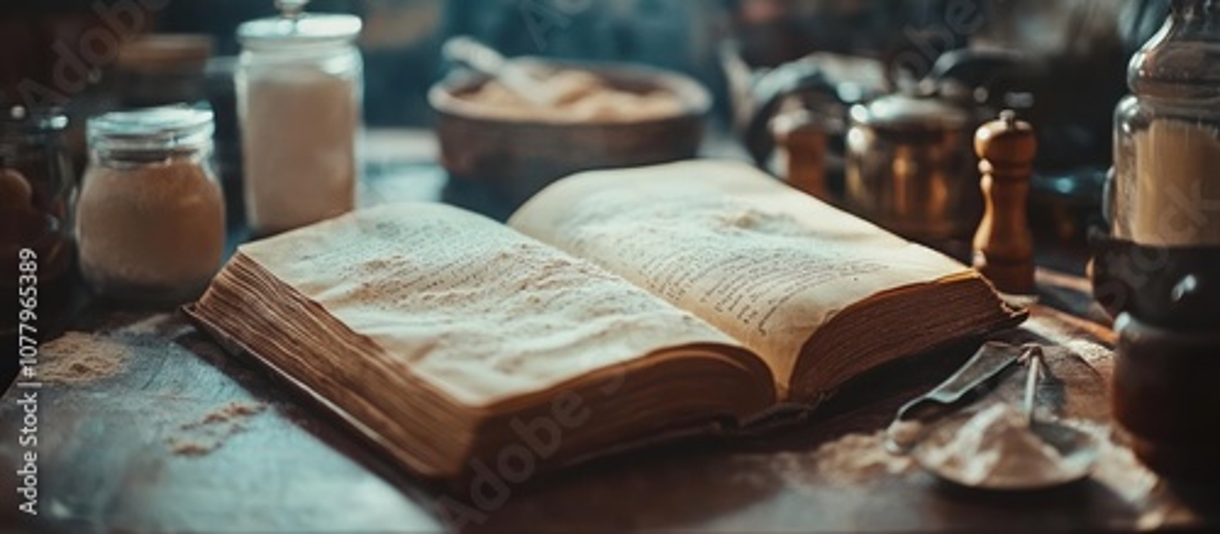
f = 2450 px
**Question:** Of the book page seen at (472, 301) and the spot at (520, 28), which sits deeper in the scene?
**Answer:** the spot at (520, 28)

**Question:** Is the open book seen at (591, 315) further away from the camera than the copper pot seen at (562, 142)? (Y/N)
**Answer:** N

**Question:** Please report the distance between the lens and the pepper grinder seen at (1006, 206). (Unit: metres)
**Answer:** 1.334 metres

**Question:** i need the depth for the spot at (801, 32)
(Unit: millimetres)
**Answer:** 1780 millimetres

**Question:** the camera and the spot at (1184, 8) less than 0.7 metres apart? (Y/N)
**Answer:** N

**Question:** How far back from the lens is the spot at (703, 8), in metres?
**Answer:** 1.810 metres

